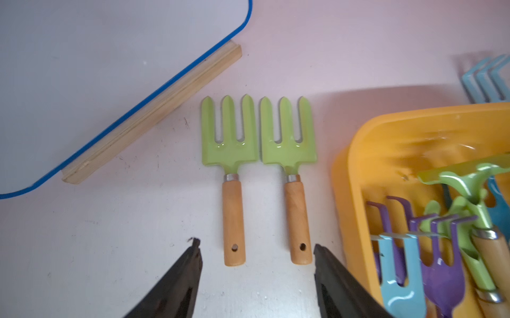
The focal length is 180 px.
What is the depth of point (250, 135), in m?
0.226
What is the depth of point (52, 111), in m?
0.218
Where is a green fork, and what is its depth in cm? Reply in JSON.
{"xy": [227, 154], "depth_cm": 21.9}
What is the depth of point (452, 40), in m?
0.287
